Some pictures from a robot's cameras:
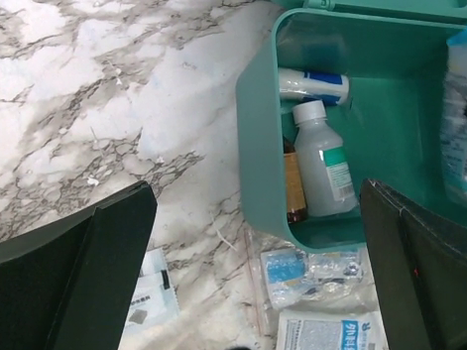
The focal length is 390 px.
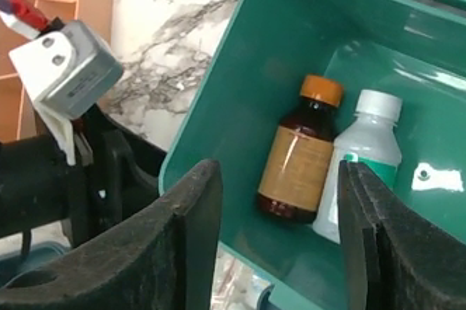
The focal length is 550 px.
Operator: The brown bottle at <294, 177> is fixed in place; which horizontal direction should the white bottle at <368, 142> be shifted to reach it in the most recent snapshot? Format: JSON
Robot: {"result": "left"}
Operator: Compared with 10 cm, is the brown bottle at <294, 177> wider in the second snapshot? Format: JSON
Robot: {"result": false}
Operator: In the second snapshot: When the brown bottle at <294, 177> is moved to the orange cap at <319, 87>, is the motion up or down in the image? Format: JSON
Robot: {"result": "up"}
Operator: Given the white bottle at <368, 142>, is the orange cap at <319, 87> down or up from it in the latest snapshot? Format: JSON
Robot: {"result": "up"}
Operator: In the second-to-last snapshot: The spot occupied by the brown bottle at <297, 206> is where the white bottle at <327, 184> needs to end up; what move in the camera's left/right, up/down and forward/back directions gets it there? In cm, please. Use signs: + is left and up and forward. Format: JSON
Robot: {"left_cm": 2.7, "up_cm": -1.7, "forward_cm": -1.1}
